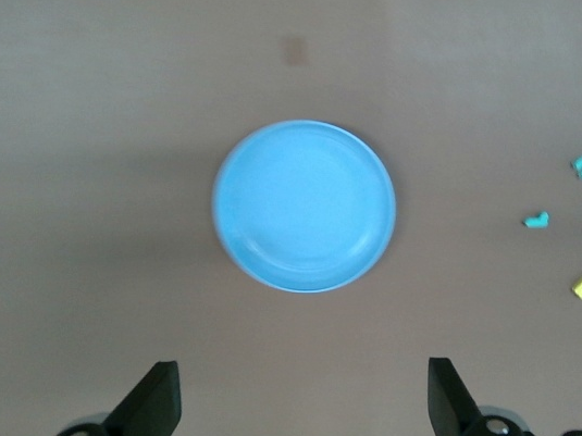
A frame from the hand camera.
Are the gripper fingertips closer than 0.6 metres to the blue plate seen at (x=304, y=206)?
Yes
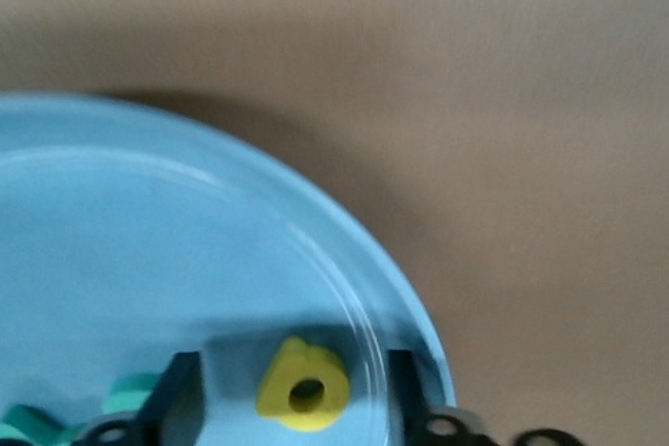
Are the gripper fingertips closer than 0.14 metres to the blue plate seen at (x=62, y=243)?
Yes
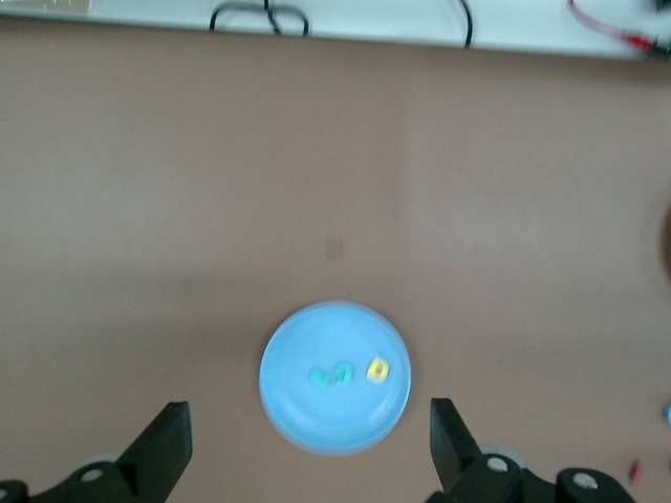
Are the gripper fingertips closer than 0.3 metres to the blue plate seen at (x=333, y=379)?
No
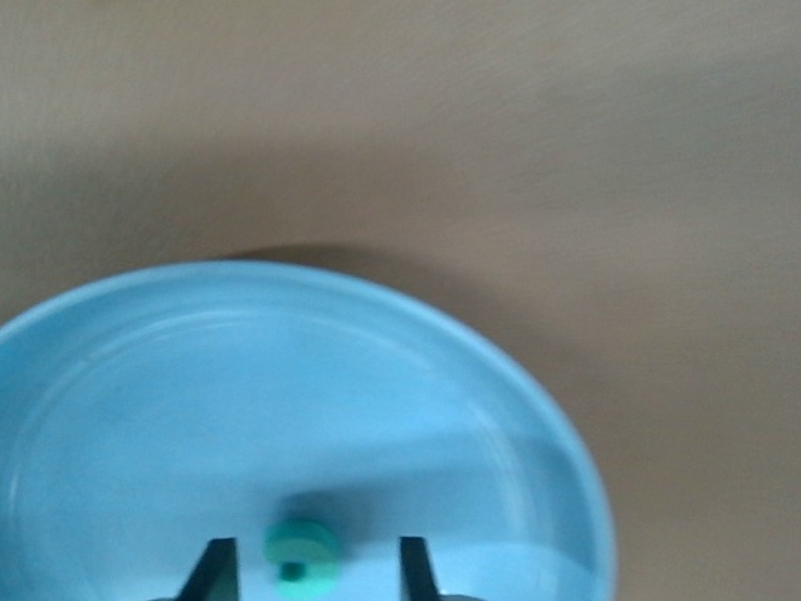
Are the gripper fingertips closer than 0.03 metres to the blue plate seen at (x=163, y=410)?
No
